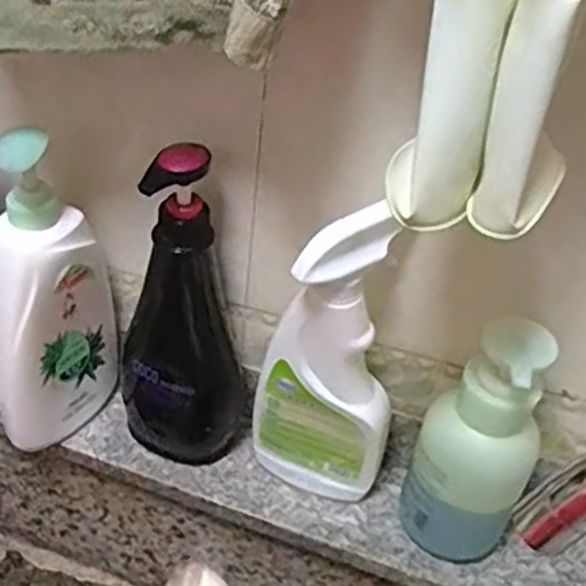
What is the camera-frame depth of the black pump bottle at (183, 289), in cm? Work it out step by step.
Edge pixels: (185, 141), (185, 464)
Physical size across the line of sight ~ 23.7 cm
Size in pixels = 464 - 141 = 323 px
Focal length ~ 800 px
Depth = focal length * physical size / size in pixels = 800 * 23.7 / 323 = 58.7 cm
